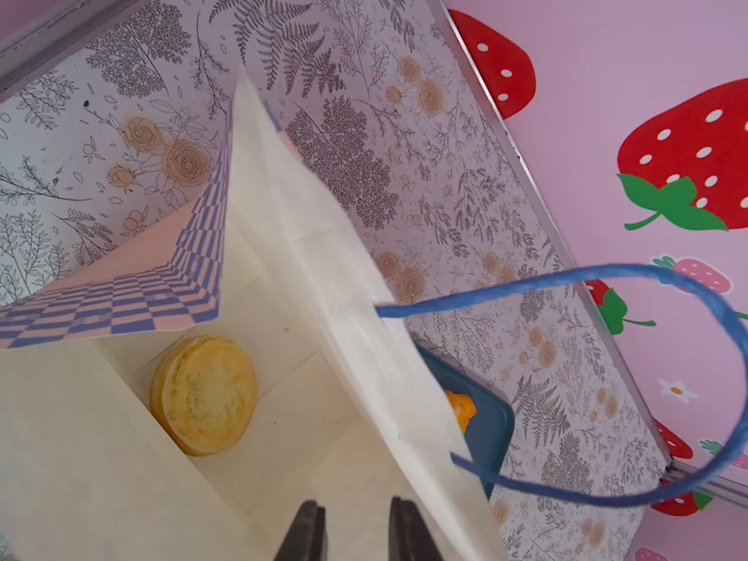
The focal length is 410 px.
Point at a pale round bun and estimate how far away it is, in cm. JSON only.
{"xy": [205, 378], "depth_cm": 33.3}
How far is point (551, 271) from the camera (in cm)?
61.3
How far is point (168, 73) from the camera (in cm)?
36.2
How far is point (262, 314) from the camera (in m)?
0.409
